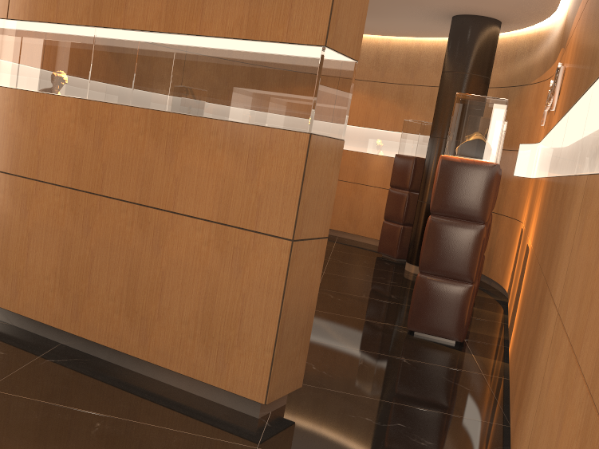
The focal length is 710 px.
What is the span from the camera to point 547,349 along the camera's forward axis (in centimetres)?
274

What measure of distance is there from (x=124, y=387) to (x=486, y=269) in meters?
6.68

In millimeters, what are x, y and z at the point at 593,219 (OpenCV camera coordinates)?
(891, -14, 2191)

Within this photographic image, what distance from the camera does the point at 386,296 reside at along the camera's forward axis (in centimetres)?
739

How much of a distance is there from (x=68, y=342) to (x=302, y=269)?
1.58m

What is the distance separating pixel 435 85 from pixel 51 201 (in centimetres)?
789

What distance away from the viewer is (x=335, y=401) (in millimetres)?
4005

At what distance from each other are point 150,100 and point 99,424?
5.51 ft

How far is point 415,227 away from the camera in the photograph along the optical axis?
9340mm

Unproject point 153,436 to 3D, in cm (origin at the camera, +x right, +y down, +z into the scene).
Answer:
(-66, 95, 314)

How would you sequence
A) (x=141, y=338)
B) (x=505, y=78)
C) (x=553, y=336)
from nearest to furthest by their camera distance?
(x=553, y=336), (x=141, y=338), (x=505, y=78)

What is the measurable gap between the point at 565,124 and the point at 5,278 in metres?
3.56

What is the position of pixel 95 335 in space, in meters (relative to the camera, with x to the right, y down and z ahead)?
(-1.16, 0.63, 3.96)

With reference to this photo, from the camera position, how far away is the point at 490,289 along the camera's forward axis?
29.5 feet

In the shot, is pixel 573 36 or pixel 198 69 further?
pixel 573 36

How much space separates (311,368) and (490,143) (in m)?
2.40

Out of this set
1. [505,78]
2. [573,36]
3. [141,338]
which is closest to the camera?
[141,338]

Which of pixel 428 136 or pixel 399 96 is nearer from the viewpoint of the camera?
pixel 428 136

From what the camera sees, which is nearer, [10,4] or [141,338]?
[141,338]

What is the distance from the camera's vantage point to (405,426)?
12.5 feet

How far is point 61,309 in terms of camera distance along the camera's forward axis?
4.07 meters

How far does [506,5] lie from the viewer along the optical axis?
8107mm

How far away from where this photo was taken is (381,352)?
521 centimetres
